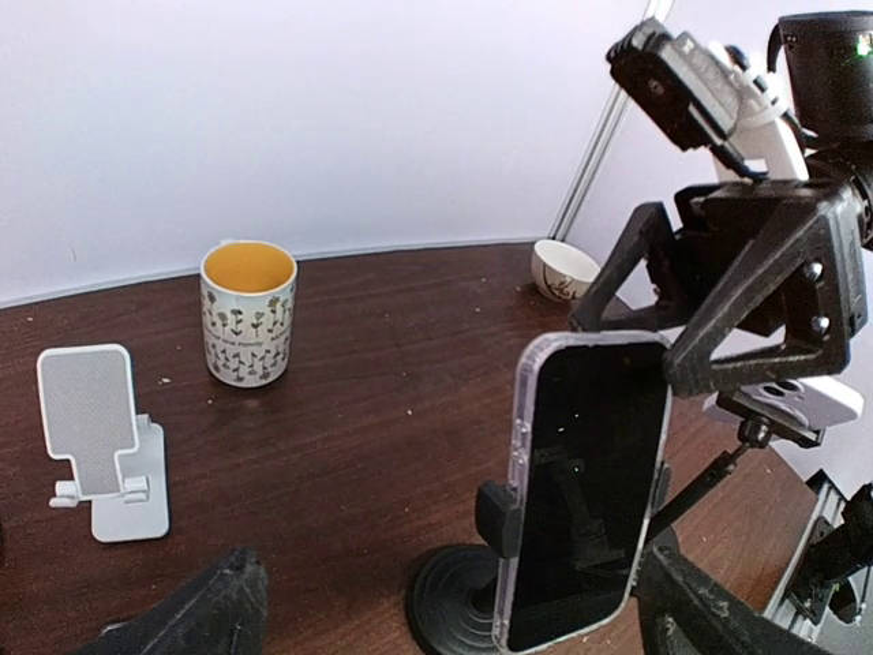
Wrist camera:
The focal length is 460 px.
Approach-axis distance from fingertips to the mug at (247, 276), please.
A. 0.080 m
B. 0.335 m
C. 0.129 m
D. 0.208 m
B
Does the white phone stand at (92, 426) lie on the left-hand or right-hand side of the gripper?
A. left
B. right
A
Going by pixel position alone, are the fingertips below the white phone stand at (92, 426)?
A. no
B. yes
B
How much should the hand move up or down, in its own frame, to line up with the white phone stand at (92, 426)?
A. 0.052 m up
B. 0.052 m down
B
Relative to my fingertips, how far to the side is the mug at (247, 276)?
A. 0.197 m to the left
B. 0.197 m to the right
A
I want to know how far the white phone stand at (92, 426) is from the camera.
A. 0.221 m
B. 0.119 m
A
